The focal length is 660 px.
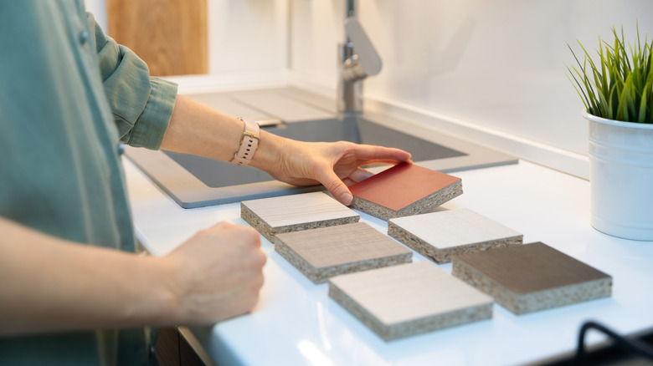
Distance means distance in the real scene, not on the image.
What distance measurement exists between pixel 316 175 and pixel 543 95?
0.51 m

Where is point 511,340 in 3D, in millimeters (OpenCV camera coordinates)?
(174, 149, 619)

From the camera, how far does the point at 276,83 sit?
6.98 feet

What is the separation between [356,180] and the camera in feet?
3.73

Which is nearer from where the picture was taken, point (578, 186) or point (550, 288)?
point (550, 288)

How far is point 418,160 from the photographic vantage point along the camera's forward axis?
1313 mm

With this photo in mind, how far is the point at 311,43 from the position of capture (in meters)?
2.04

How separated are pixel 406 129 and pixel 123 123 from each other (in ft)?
2.40

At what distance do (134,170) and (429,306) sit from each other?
0.76 metres

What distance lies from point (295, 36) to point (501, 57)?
3.06ft

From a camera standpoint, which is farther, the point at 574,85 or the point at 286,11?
the point at 286,11

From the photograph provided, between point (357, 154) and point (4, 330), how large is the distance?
0.65 metres

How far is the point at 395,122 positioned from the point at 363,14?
366 millimetres

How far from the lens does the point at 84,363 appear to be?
25.6 inches

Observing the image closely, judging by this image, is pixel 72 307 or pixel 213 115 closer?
pixel 72 307

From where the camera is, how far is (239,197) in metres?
1.03

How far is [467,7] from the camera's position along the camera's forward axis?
4.64 ft

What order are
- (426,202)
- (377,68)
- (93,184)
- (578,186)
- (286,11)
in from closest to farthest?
(93,184) < (426,202) < (578,186) < (377,68) < (286,11)

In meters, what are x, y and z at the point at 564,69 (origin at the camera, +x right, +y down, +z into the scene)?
(0.43, -0.21, 1.19)

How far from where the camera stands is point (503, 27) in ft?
4.34

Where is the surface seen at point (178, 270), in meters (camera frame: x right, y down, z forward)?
(-0.15, 0.09, 0.65)

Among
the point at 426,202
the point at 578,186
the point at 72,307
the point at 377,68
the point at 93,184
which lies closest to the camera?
the point at 72,307

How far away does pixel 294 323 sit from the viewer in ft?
2.15
